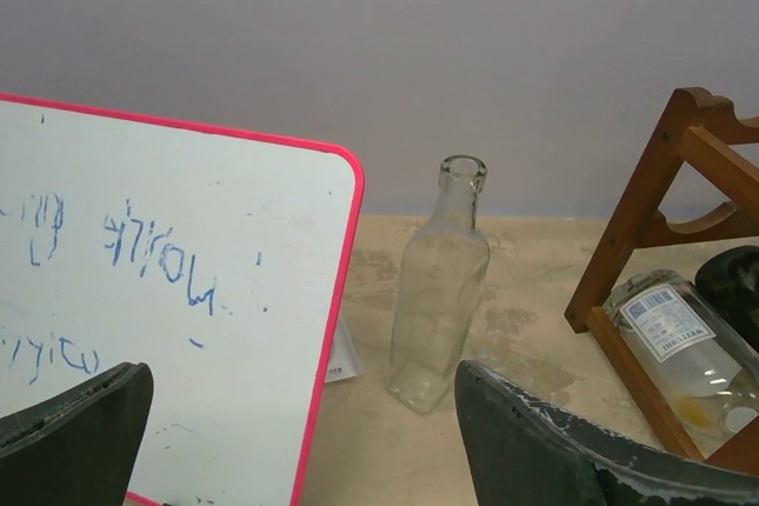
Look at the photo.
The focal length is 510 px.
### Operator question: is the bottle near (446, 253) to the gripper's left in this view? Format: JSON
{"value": false}

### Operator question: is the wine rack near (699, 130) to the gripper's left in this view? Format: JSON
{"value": false}

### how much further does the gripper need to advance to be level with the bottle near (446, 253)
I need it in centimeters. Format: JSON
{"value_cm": 18.1}

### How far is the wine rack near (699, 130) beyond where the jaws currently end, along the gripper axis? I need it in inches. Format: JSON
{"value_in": 10.2}

